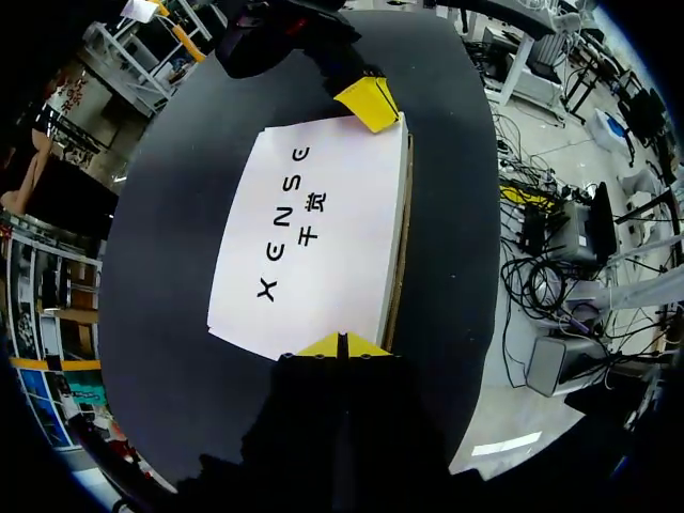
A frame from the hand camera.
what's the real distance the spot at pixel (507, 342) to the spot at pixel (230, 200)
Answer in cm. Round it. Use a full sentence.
The spot at pixel (230, 200) lies at a distance from the spot at pixel (507, 342) of about 100 centimeters.
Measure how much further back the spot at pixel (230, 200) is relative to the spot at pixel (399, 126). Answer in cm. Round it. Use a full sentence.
Subtracting the depth of the spot at pixel (399, 126) from that of the spot at pixel (230, 200) gives 6 centimeters.
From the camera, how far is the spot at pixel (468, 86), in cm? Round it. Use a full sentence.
Seen from the camera, the spot at pixel (468, 86) lies at a depth of 21 centimeters.
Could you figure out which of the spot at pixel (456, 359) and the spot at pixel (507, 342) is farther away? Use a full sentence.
Between the spot at pixel (507, 342) and the spot at pixel (456, 359), the one that lies farther from the camera is the spot at pixel (507, 342).
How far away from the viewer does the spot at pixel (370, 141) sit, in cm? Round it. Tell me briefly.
The depth of the spot at pixel (370, 141) is 17 centimeters.
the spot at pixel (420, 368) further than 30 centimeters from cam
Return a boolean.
False
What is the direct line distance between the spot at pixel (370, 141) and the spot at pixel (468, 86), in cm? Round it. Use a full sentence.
The distance from the spot at pixel (370, 141) to the spot at pixel (468, 86) is 20 centimeters.
